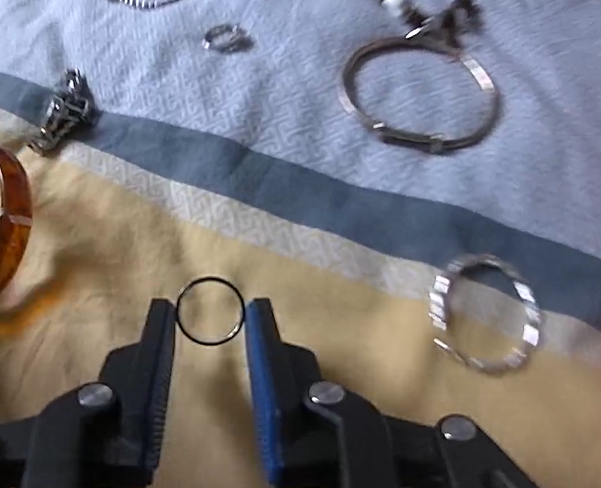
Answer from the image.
[request] How far is pixel (385,9) to pixel (176,85) (centimetres)? Tell me briefly.
[reply] Approximately 11.4 cm.
[request] Compute the norm of the vector from pixel (147,249) to pixel (416,220). I need it in centimetres. Answer in a sentence.
[reply] I get 9.8 cm.
[request] Tell me how far into the scene pixel (369,212) sits, measured from the camera. I need it in centimetres. Answer in a sentence.
[reply] Its depth is about 15.4 cm.
